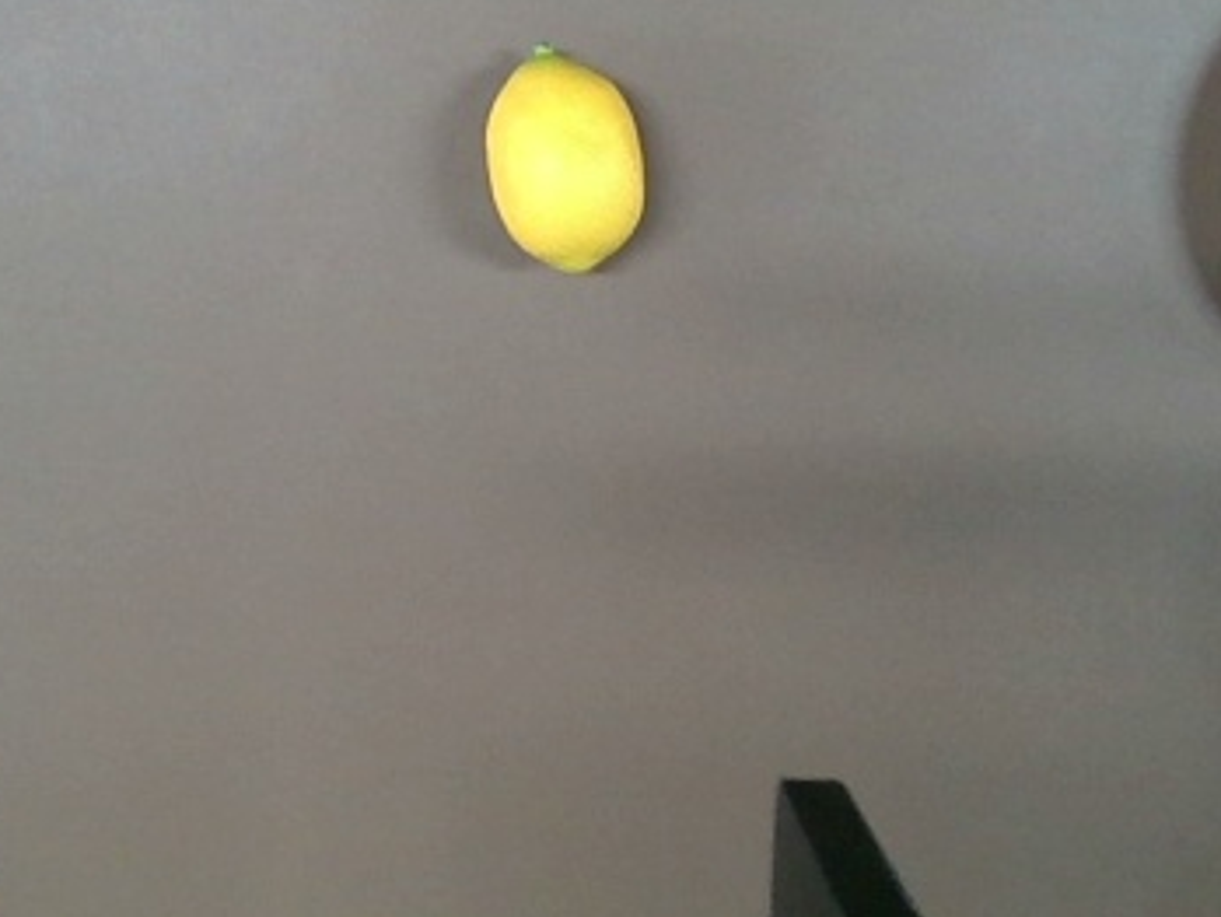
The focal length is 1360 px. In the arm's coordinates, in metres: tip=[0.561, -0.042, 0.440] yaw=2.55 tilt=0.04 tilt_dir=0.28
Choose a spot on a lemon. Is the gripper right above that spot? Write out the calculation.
Lemon: pixel (565, 152)
Where the gripper would land: (464, 357)
Gap right in the picture ~ 0.042 m
Gap up in the picture ~ 0.088 m
Picture right, in the arm's axes = (cos(yaw), sin(yaw)) = (cos(2.55), sin(2.55)) = (-0.830, 0.558)
Picture up, in the arm's axes = (-sin(yaw), cos(yaw)) = (-0.558, -0.830)
Move = gap right * picture right + gap up * picture up = 0.042 * (-0.830, 0.558) + 0.088 * (-0.558, -0.830) = (-0.084, -0.050) m
Goal = tip + move = (0.561, -0.042) + (-0.084, -0.050) = (0.477, -0.092) m
Length of the move = sqrt((-0.084)**2 + (-0.050)**2) = 0.098 m
Lined up (within 0.02 m)? 0.098 >= 0.02, so no
